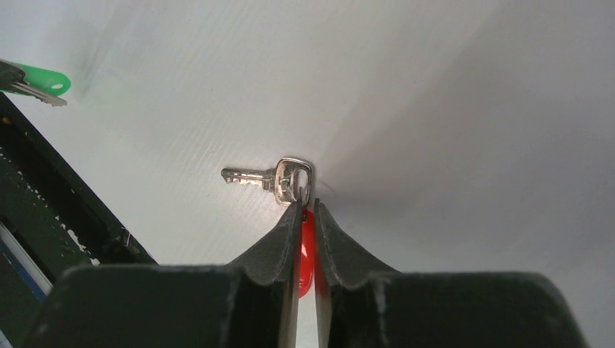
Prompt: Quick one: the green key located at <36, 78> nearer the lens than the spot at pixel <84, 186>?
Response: yep

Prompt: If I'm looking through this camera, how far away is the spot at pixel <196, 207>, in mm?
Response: 183 mm

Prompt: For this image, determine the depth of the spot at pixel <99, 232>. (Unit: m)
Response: 0.216 m

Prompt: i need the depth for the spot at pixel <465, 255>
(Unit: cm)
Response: 13.6 cm

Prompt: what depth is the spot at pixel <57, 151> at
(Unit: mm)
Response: 220 mm

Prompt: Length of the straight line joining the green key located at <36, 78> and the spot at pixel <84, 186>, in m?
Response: 0.074 m

